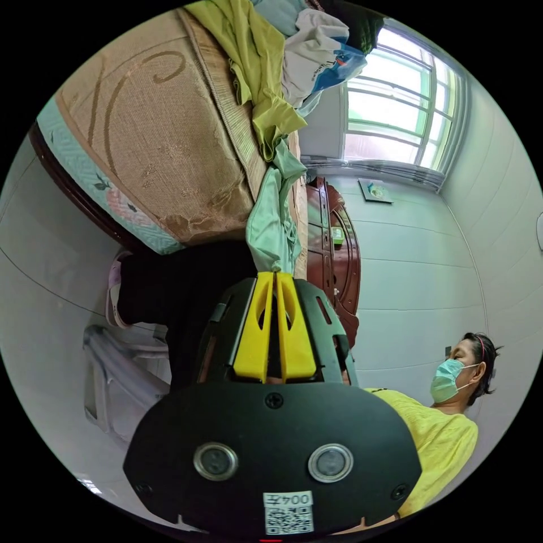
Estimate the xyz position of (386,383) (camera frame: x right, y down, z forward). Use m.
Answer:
(1.355, 1.292, 1.376)

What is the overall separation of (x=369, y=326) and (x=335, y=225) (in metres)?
1.461

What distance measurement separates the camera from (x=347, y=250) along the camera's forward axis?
1986 mm

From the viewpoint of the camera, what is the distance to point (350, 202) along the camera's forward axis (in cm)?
250.0

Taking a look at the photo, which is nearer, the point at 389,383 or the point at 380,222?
the point at 389,383

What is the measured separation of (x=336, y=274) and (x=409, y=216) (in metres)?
2.047

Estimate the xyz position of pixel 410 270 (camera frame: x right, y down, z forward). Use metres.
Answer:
(2.015, -0.095, 1.841)

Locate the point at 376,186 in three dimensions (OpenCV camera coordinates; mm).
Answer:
(2097, -1849, 2554)

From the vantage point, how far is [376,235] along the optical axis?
7.102 ft

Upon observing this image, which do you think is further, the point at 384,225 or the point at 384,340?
the point at 384,225

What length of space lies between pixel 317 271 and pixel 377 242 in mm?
1307

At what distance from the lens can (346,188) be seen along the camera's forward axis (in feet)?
8.733

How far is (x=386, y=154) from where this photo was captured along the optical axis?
2295mm

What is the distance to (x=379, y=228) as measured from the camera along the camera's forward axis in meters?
2.204

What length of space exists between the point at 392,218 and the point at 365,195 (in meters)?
0.673

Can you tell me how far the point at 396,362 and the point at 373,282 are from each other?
43.00 inches

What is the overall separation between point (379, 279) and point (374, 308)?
0.419 m

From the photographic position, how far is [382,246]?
2.073 metres

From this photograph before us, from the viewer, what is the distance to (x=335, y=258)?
193.3 centimetres

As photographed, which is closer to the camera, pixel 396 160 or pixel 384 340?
pixel 384 340

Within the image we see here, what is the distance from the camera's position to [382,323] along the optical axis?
1.676 metres
